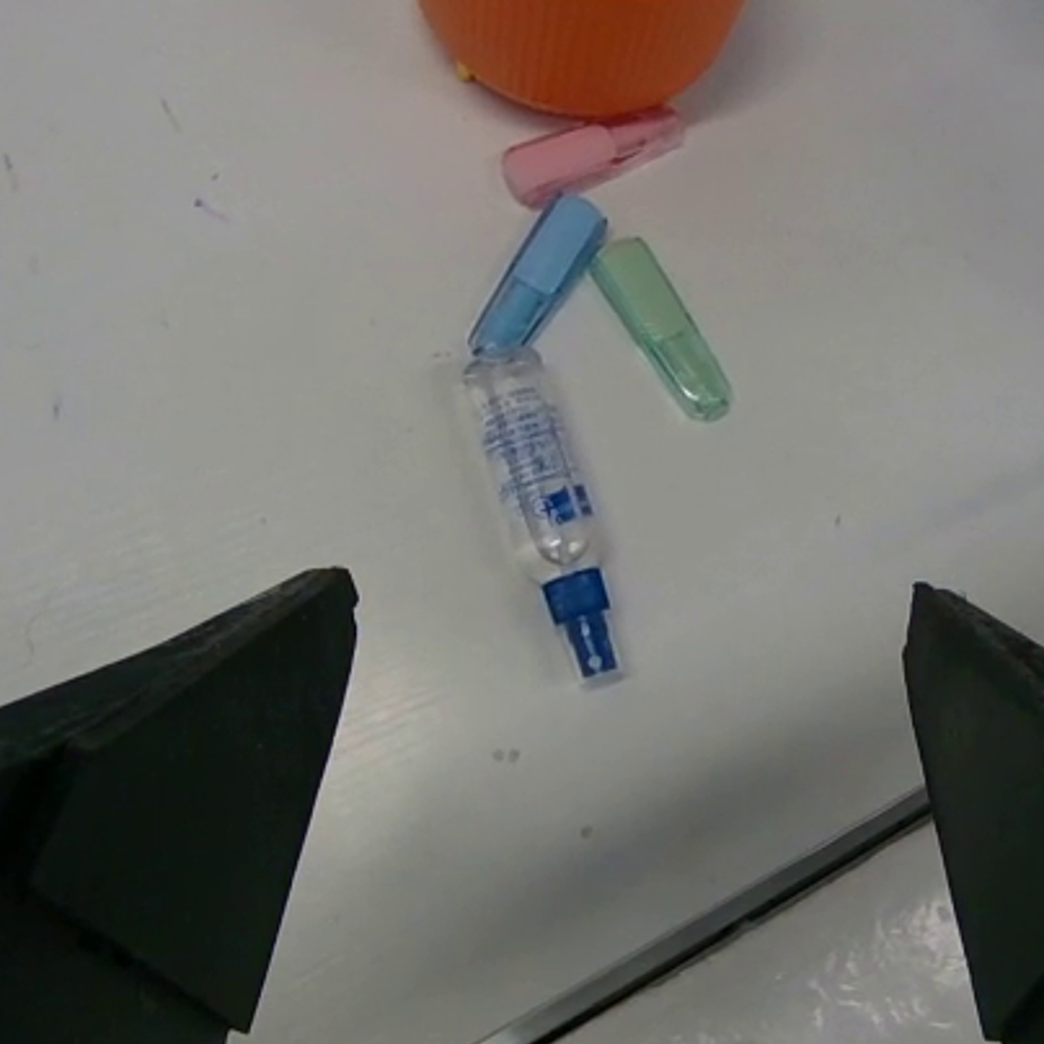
The true width of the blue highlighter at (569, 231) is 2.5 centimetres.
Measured from the camera, the blue highlighter at (569, 231) is 42.4 centimetres away.
The pink highlighter at (569, 161) is at a depth of 43.6 centimetres.
